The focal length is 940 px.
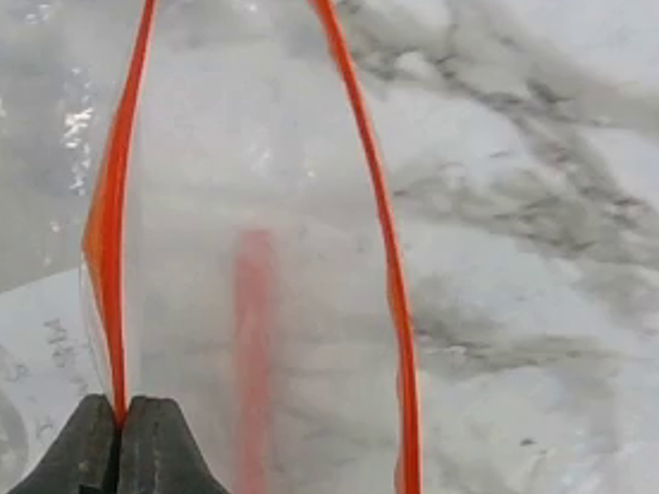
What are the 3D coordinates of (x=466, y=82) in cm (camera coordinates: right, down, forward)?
(5.4, -6.7, 40.1)

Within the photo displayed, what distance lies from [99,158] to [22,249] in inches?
2.11

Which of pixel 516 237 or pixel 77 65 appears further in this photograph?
pixel 77 65

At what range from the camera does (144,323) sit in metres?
0.395

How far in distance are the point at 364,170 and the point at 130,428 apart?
28.4 centimetres

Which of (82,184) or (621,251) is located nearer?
(621,251)

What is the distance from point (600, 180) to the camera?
1.267 feet

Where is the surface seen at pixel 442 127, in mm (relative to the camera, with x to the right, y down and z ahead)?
(44, -48, 398)

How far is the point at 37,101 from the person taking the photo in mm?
424

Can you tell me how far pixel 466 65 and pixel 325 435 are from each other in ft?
0.529

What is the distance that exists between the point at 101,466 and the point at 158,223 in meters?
0.304

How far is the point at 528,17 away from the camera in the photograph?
0.404m

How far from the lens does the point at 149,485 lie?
0.099 metres

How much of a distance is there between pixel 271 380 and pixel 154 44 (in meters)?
0.161

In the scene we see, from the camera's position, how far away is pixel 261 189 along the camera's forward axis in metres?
0.402

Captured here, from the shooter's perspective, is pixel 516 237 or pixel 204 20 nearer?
pixel 516 237

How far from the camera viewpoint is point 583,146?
39.0 cm

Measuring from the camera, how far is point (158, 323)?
15.52 inches

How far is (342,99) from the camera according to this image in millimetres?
406

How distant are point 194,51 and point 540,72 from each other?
145 millimetres

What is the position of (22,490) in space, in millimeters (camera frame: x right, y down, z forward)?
(-33, 26, 96)
